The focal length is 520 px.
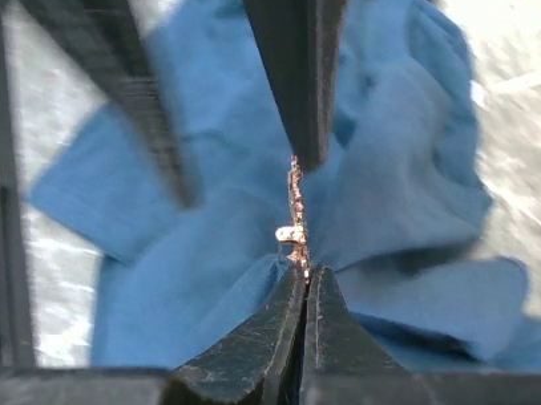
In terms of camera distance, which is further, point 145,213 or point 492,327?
point 145,213

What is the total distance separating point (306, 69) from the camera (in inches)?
5.32

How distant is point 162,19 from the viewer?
396 mm

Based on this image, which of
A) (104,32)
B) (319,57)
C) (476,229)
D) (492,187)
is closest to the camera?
(104,32)

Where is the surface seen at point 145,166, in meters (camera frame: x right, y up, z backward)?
(-0.083, 0.024, -0.364)

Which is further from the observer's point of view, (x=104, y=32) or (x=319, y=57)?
(x=319, y=57)

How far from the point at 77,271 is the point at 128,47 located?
284 mm

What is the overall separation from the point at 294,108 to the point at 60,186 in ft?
0.889

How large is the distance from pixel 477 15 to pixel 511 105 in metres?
0.071

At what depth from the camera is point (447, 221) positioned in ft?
0.946

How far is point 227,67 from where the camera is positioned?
36.9 cm

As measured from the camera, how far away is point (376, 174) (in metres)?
0.285

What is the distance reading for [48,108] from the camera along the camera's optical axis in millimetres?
398

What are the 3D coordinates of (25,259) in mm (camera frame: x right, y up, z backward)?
(-167, -39, -376)

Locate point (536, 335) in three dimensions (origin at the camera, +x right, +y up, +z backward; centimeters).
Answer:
(15.5, -7.8, -28.7)

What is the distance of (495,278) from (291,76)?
192mm

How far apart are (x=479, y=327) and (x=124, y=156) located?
254mm

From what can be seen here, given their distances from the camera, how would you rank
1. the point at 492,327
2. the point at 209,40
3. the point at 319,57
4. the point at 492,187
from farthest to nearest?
1. the point at 209,40
2. the point at 492,187
3. the point at 492,327
4. the point at 319,57

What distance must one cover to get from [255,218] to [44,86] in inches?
7.91

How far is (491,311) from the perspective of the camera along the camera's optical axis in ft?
0.873

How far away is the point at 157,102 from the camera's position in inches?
4.66

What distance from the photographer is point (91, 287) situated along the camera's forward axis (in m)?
0.359
